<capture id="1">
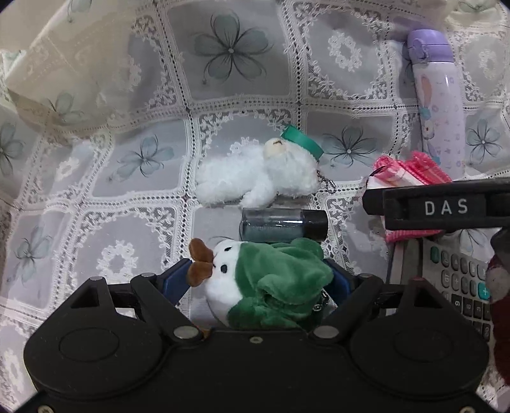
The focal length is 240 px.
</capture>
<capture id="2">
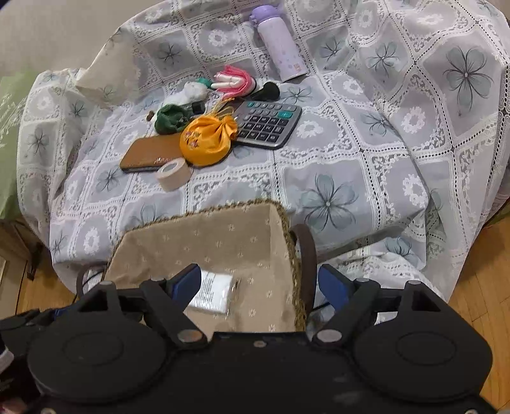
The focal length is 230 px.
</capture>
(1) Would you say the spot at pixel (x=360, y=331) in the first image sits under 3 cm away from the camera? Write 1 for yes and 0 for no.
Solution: 0
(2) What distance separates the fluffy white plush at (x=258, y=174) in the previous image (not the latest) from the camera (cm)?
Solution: 21 cm.
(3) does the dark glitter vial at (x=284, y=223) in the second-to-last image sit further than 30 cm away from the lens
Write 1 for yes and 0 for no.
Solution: 0
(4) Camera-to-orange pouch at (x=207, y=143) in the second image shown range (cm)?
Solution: 32 cm.
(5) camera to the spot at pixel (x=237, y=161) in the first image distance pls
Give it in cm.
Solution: 22 cm.
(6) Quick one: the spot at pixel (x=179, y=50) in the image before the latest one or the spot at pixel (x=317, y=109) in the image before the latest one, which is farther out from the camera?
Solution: The spot at pixel (x=317, y=109) in the image before the latest one.
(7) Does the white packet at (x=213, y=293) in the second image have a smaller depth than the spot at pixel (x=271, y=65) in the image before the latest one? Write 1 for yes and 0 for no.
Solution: 0
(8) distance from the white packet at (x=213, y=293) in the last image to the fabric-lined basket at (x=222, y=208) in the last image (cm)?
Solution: 11 cm.
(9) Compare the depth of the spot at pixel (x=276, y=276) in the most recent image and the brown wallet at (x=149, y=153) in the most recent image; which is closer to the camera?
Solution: The spot at pixel (x=276, y=276) in the most recent image.
